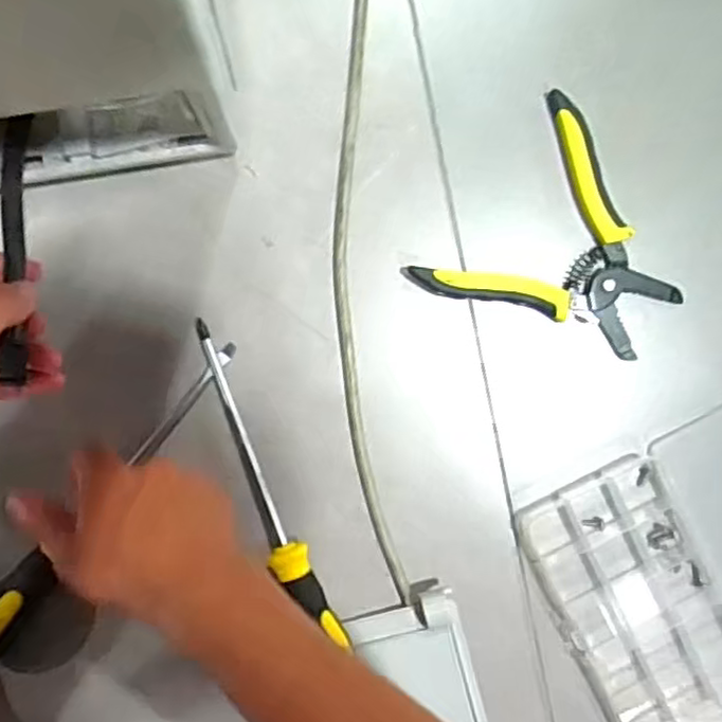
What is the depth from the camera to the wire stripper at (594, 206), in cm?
46.2
